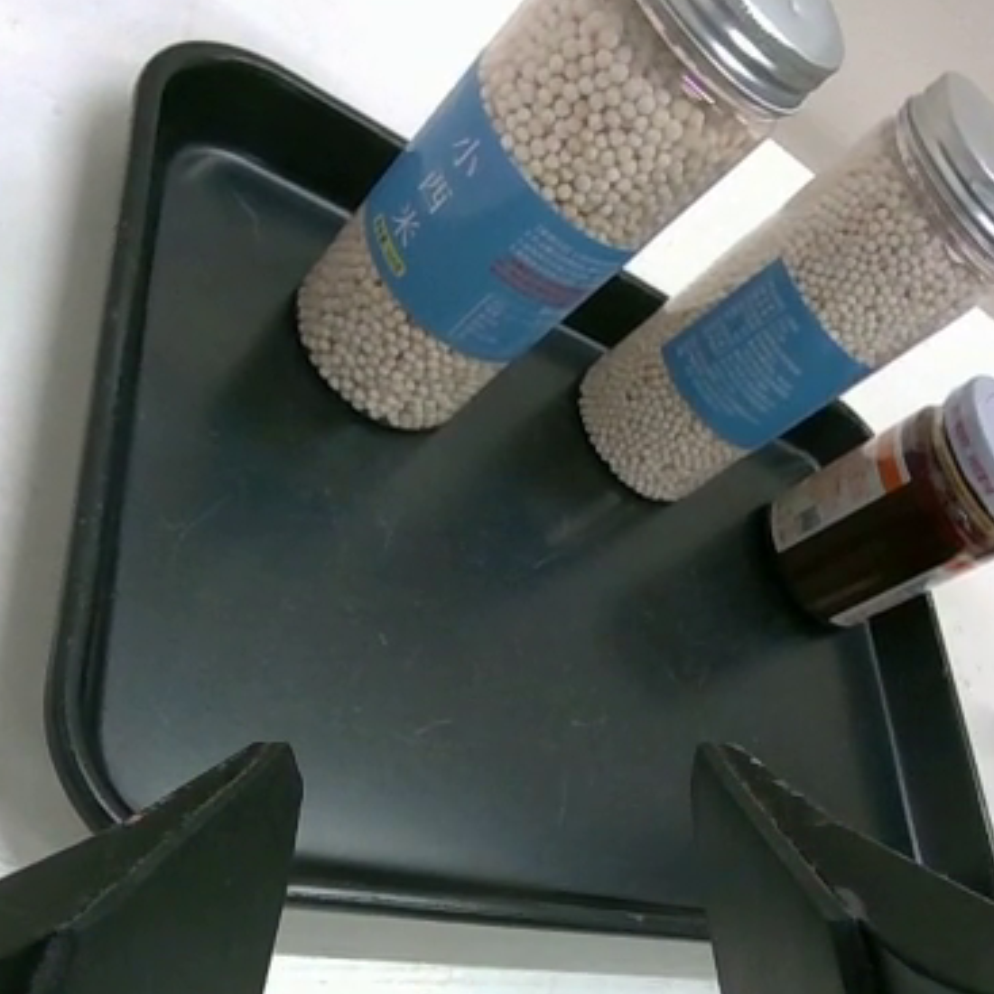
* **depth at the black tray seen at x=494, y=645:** 30 cm.
